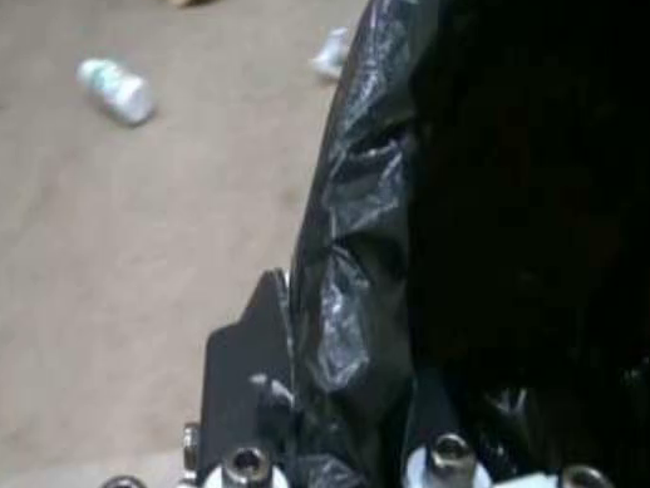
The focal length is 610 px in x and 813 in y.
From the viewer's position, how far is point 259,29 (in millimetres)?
1035

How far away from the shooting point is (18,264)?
26.66 inches

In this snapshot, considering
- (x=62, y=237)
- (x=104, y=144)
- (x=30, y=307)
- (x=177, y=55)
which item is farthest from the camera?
(x=177, y=55)

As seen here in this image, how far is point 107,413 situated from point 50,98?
550 millimetres

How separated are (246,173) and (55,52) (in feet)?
1.65

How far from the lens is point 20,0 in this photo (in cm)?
121.2

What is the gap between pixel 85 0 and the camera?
118.4 centimetres

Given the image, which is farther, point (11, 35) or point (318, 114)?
point (11, 35)

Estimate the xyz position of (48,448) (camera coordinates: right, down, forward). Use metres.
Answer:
(-0.249, 0.138, 0.510)

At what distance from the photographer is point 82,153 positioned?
0.82m

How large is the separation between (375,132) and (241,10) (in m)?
1.02

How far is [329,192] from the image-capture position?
0.12 m

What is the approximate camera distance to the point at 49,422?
0.53m

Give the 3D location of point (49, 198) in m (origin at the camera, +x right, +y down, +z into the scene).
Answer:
(-0.360, -0.046, 0.760)

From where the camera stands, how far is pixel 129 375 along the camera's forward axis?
56.5cm

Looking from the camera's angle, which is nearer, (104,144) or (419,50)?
(419,50)

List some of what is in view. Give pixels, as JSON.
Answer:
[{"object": "crinkled liner", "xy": [364, 280]}]

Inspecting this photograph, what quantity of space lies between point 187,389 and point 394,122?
467mm
